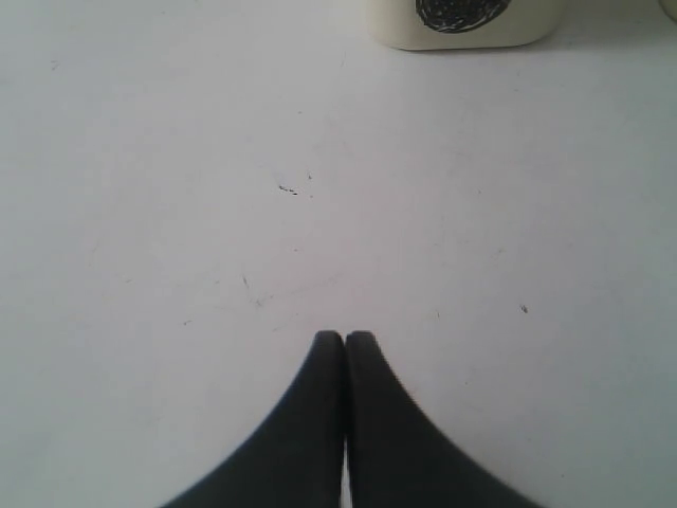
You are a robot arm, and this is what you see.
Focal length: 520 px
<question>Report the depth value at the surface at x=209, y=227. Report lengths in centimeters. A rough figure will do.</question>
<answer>30</answer>
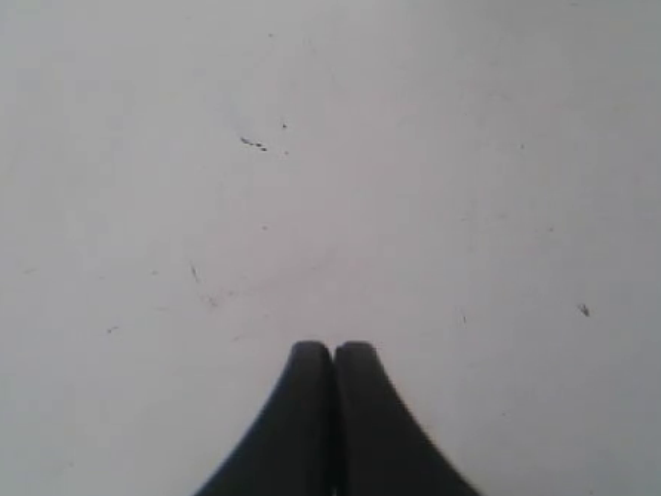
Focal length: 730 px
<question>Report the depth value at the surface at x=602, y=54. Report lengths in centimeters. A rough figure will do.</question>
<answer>34</answer>
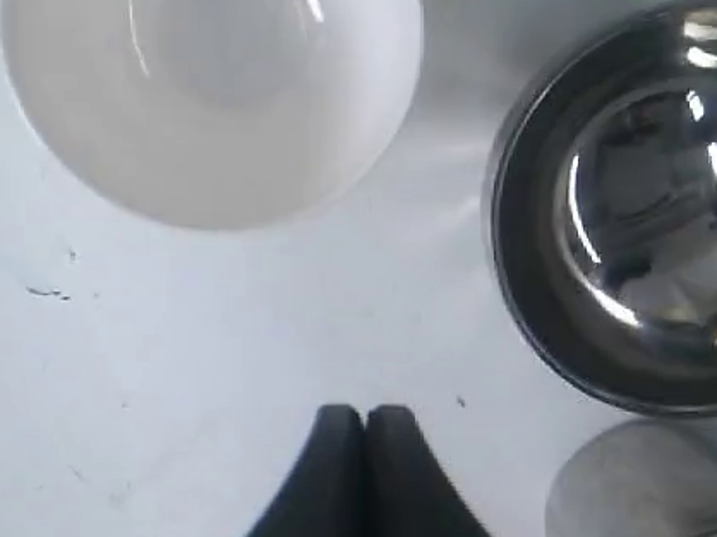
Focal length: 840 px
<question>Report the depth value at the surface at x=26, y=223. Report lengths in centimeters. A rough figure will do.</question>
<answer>29</answer>
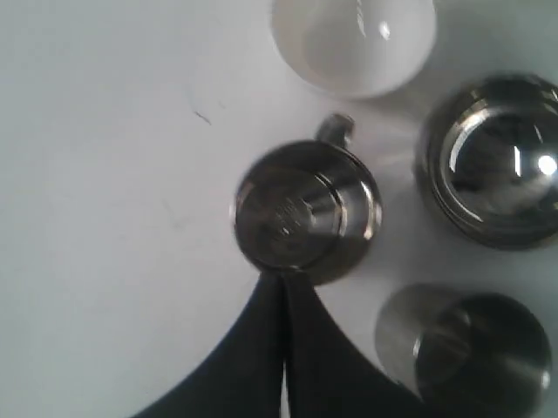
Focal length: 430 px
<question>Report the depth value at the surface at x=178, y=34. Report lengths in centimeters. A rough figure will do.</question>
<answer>33</answer>
